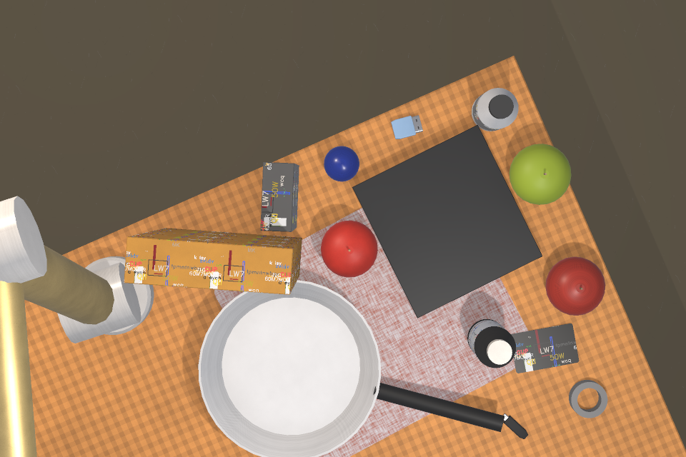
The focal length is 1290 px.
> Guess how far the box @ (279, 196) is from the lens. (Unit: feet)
around 5.1ft
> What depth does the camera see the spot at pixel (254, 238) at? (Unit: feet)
around 5.2ft
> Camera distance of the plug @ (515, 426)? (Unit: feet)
around 5.7ft
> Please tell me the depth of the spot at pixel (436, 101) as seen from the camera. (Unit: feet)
around 5.7ft
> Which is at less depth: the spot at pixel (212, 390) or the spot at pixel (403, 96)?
the spot at pixel (212, 390)
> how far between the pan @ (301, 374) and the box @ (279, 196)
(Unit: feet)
around 1.0ft
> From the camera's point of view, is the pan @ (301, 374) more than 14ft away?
no
